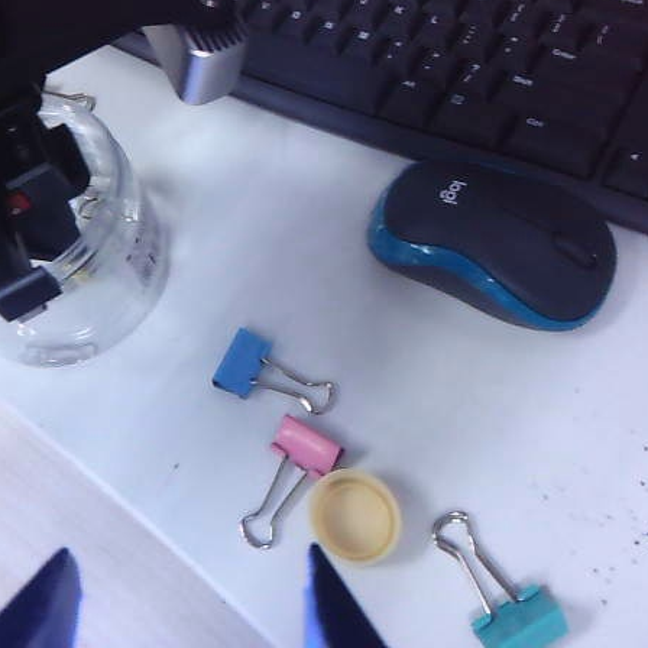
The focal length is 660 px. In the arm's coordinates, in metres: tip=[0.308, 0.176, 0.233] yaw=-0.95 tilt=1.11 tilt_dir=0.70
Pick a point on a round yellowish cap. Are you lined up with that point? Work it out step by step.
Round yellowish cap: at (356, 518)
Going straight down, the gripper lands at: (301, 645)
Error right in the image ≈ 0.020 m
Error up in the image ≈ 0.041 m
Image right, in the arm's axes = (cos(yaw), sin(yaw)) = (cos(-0.95), sin(-0.95)) = (0.582, -0.813)
Image up, in the arm's axes = (-sin(yaw), cos(yaw)) = (0.813, 0.582)
Move = error right · image right + error up · image up = 0.020 · (0.582, -0.813) + 0.041 · (0.813, 0.582) = (0.045, 0.008) m
Goal = tip + move = (0.308, 0.176) + (0.045, 0.008) = (0.353, 0.184) m
Distance to move = √(0.045² + 0.008²) = 0.046 m
Lined up (within 0.02 m)? 0.046 ≥ 0.02, so no
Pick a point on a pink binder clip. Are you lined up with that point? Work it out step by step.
Pink binder clip: at (298, 444)
Going straight down, the gripper lands at: (301, 645)
Error right in the image ≈ 0.001 m
Error up in the image ≈ 0.067 m
Image right, in the arm's axes = (cos(yaw), sin(yaw)) = (cos(-0.95), sin(-0.95)) = (0.582, -0.813)
Image up, in the arm's axes = (-sin(yaw), cos(yaw)) = (0.813, 0.582)
Move = error right · image right + error up · image up = 0.001 · (0.582, -0.813) + 0.067 · (0.813, 0.582) = (0.055, 0.038) m
Goal = tip + move = (0.308, 0.176) + (0.055, 0.038) = (0.363, 0.214) m
Distance to move = √(0.055² + 0.038²) = 0.067 m
Lined up (within 0.02 m)? 0.067 ≥ 0.02, so no
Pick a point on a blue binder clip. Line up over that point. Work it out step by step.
Blue binder clip: at (246, 357)
Going straight down, the gripper lands at: (301, 645)
Error right in the image ≈ -0.020 m
Error up in the image ≈ 0.104 m
Image right, in the arm's axes = (cos(yaw), sin(yaw)) = (cos(-0.95), sin(-0.95)) = (0.582, -0.813)
Image up, in the arm's axes = (-sin(yaw), cos(yaw)) = (0.813, 0.582)
Move = error right · image right + error up · image up = -0.020 · (0.582, -0.813) + 0.104 · (0.813, 0.582) = (0.073, 0.077) m
Goal = tip + move = (0.308, 0.176) + (0.073, 0.077) = (0.381, 0.253) m
Distance to move = √(0.073² + 0.077²) = 0.106 m
Lined up to begin with (within 0.02 m)? 0.106 ≥ 0.02, so no
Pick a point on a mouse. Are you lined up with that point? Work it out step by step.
Mouse: at (504, 242)
Going straight down, the gripper lands at: (301, 645)
Error right in the image ≈ 0.083 m
Error up in the image ≈ 0.133 m
Image right, in the arm's axes = (cos(yaw), sin(yaw)) = (cos(-0.95), sin(-0.95)) = (0.582, -0.813)
Image up, in the arm's axes = (-sin(yaw), cos(yaw)) = (0.813, 0.582)
Move = error right · image right + error up · image up = 0.083 · (0.582, -0.813) + 0.133 · (0.813, 0.582) = (0.156, 0.010) m
Goal = tip + move = (0.308, 0.176) + (0.156, 0.010) = (0.464, 0.186) m
Distance to move = √(0.156² + 0.010²) = 0.156 m
Lined up (within 0.02 m)? 0.156 ≥ 0.02, so no
